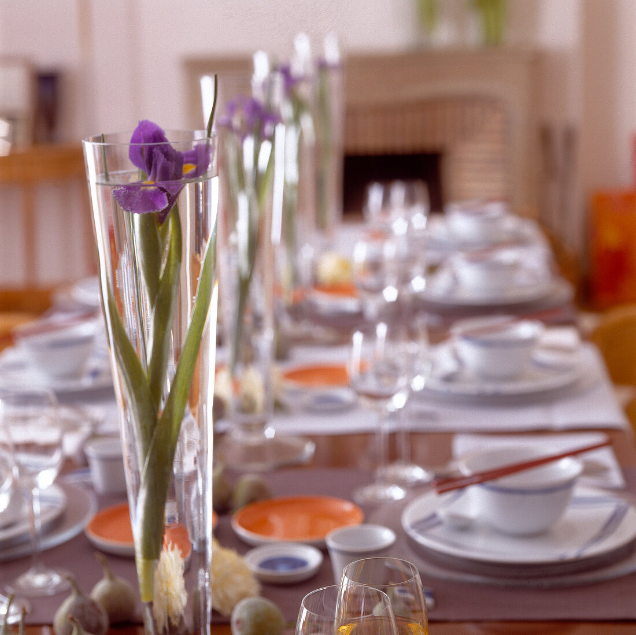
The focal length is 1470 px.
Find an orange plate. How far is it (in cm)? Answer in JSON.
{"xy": [115, 529], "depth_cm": 154.9}
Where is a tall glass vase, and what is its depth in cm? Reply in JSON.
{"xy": [251, 288], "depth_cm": 187.7}
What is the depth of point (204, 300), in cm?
122.2
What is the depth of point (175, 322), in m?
1.213
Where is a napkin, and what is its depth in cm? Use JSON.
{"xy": [553, 445], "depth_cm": 156.9}
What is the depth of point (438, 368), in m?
2.016
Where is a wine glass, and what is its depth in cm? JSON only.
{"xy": [380, 394], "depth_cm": 164.1}
